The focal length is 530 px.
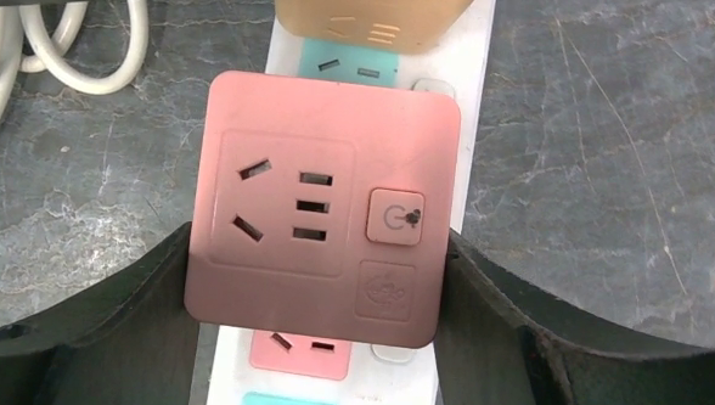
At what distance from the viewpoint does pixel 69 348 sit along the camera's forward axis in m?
0.065

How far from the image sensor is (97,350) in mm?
73

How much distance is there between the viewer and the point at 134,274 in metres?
0.102

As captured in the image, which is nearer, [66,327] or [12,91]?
[66,327]

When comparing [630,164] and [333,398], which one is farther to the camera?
[630,164]

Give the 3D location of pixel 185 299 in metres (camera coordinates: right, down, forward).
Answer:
(-0.039, 0.022, 0.118)

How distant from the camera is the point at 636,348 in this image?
0.218 feet

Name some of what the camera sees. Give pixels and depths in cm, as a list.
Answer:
- pink cube plug [320,211]: 12.1 cm

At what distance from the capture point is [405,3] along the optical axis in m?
0.138

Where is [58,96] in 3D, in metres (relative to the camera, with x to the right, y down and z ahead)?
(-0.121, -0.043, 0.201)

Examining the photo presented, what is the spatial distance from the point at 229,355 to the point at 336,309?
0.242 ft

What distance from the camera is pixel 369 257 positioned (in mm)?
121

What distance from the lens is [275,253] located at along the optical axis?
0.392 feet

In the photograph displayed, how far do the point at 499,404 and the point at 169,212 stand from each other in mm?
156

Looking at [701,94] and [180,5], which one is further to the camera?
[701,94]

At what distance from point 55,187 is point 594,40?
0.231 metres

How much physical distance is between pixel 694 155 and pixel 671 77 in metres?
0.035

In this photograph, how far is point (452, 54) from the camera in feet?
0.620
